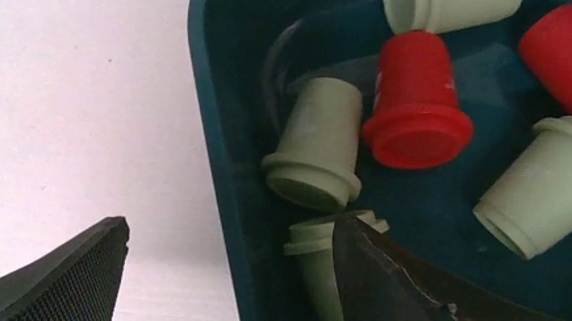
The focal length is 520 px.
Which direction, left or right, in the camera's frame, would you tell someone to slide the red pod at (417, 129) so it sits level with the gripper side to side?
=> left
Should a stitched panorama frame go on the right or left edge to reveal more space on the red pod's side of the gripper?
=> right
